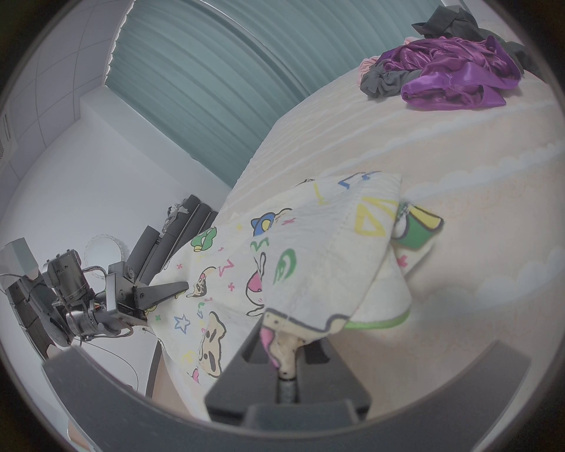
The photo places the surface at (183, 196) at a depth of 1.75 m.
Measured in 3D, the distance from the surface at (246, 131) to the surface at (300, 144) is 1.55 m.
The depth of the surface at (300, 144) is 0.32 m.
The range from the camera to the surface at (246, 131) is 1.51 m.
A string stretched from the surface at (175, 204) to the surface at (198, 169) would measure 0.58 m.
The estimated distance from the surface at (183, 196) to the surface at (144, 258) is 0.90 m.
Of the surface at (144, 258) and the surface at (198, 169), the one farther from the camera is the surface at (198, 169).
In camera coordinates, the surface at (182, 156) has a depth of 1.71 m.
